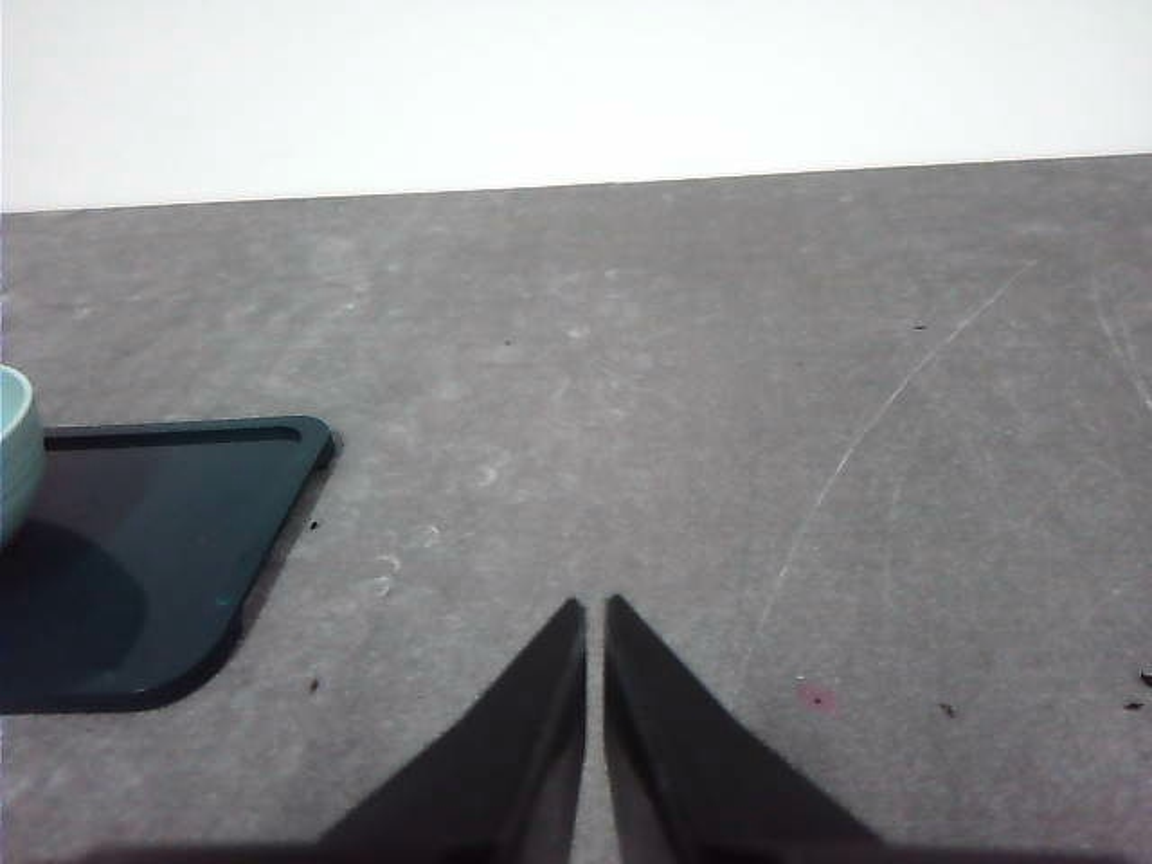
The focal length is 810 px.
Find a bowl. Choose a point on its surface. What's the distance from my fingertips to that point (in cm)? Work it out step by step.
Where the fingertips would meet: at (596, 624), depth ≈ 12.3 cm
Bowl: at (22, 436), depth ≈ 30.2 cm
Forward = object depth − fingertip depth = 30.2 − 12.3 = 17.9 cm
Right of the fingertips ≈ -21.1 cm
Down from the fingertips ≈ -2.7 cm
Straight-line distance = √(forward² + right² + down²) = √(17.9² + (-21.1)² + (-2.7)²) = 27.8 cm
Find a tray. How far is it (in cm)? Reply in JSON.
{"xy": [130, 567], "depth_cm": 31.3}
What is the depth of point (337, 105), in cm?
65.2
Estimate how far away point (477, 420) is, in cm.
38.6
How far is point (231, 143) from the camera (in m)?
0.673
